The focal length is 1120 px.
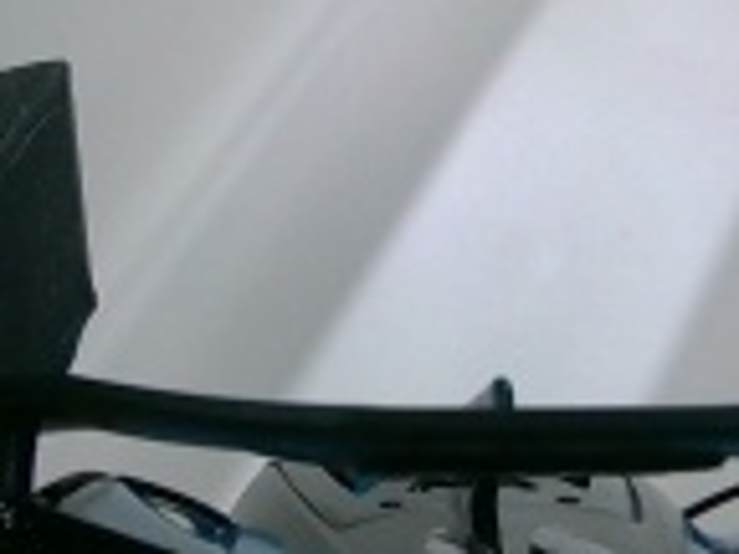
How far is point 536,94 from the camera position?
11.16 inches

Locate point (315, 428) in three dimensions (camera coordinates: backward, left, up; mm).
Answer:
(-72, 3, -9)

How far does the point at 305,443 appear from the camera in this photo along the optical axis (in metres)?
0.072

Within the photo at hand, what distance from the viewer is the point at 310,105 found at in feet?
0.939

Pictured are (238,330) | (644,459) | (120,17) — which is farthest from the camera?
(238,330)

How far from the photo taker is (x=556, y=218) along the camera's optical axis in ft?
0.881

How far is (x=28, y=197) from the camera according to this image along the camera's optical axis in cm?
9.6

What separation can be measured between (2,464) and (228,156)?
0.670 feet

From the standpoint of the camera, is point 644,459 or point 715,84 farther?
point 715,84

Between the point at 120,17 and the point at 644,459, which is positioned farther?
the point at 120,17

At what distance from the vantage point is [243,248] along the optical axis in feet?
0.886

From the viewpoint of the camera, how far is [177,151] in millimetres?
270

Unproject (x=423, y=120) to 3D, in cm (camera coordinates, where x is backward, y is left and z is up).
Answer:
(-28.2, -1.4, 4.0)

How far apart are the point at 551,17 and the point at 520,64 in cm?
1.7

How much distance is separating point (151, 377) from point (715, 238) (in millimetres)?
136

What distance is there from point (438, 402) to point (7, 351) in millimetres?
165

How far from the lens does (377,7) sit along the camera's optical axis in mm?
298

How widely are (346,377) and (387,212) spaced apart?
4.3 centimetres

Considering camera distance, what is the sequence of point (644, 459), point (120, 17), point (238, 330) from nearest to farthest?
point (644, 459)
point (120, 17)
point (238, 330)

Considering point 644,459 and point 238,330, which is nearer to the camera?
point 644,459

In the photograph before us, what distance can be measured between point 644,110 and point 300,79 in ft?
0.291

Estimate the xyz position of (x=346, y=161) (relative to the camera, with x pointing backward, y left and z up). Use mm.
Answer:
(-278, 6, 29)

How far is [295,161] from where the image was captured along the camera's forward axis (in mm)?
279
